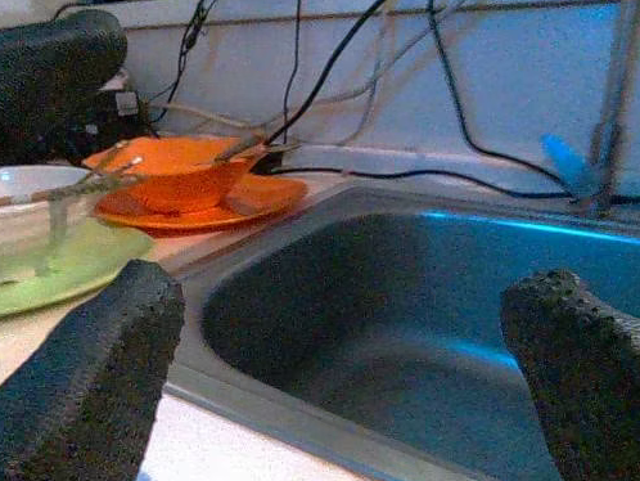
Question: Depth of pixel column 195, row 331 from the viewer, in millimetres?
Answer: Estimated at 314 millimetres.

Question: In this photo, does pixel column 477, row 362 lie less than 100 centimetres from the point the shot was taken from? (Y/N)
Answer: Y

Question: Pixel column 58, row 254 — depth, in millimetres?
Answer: Depth: 394 millimetres.

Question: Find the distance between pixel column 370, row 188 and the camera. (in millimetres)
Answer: Somewhere near 603 millimetres.

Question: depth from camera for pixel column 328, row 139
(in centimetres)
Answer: I'd estimate 68.5 centimetres.

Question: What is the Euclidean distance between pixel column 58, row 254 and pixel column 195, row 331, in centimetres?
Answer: Around 15.5 centimetres, point to point.

